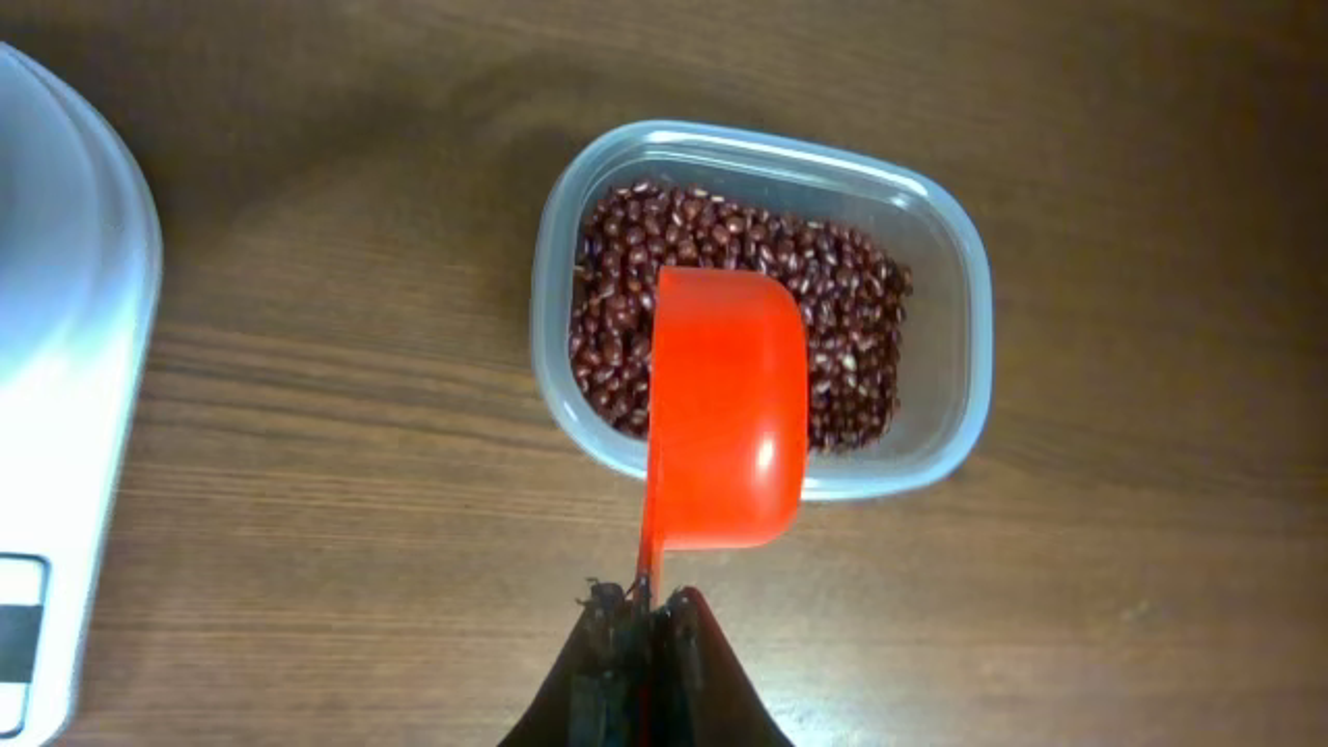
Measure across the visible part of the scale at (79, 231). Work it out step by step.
Physical size: about 18.1 cm
Edge pixels: (80, 98), (80, 658)
Apparent size = 658 - 98 = 560 px
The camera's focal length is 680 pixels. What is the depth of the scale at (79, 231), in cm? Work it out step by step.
Distance = focal length * physical size / apparent size = 680 * 18.1 / 560 = 22.0 cm
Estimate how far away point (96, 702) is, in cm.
22.1
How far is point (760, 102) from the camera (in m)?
0.317
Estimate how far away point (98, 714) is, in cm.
22.1
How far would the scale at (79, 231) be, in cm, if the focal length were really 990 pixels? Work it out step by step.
Distance = focal length * physical size / apparent size = 990 * 18.1 / 560 = 32.0 cm
